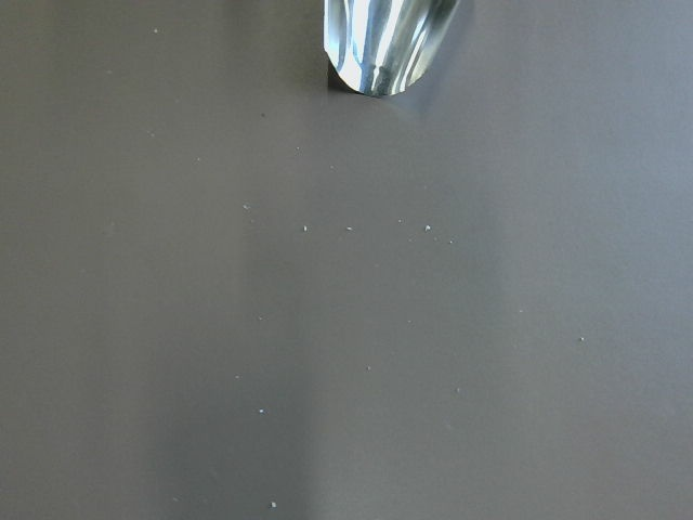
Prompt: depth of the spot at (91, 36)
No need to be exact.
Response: Looks like 35 centimeters.

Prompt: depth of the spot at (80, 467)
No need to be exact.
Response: Looks like 32 centimeters.

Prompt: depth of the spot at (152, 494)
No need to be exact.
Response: Looks like 32 centimeters.

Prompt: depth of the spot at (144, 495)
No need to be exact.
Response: Looks like 32 centimeters.

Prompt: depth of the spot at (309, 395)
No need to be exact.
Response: Looks like 32 centimeters.

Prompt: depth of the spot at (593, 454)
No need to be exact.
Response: Looks like 32 centimeters.

